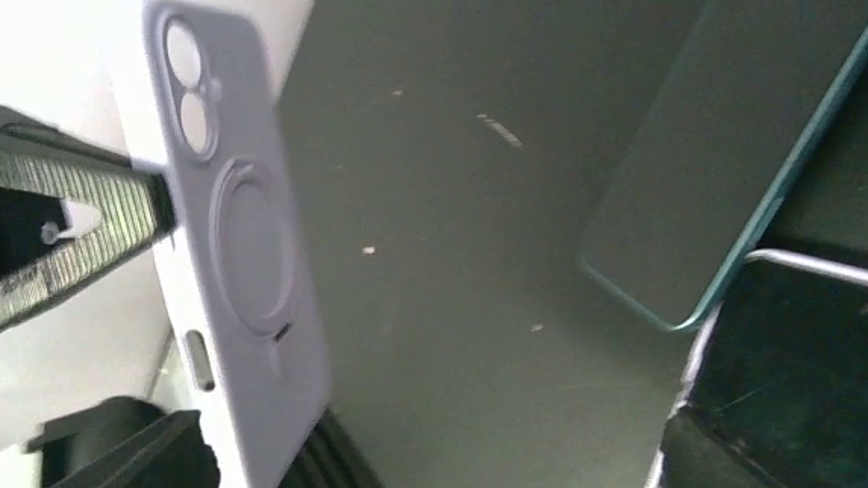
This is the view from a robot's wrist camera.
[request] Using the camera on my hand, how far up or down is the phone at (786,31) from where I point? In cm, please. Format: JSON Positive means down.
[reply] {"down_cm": -4.4}
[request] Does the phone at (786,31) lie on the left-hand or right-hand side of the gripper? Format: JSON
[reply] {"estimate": "right"}
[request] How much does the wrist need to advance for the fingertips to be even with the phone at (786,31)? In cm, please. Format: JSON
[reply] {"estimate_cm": 16.1}
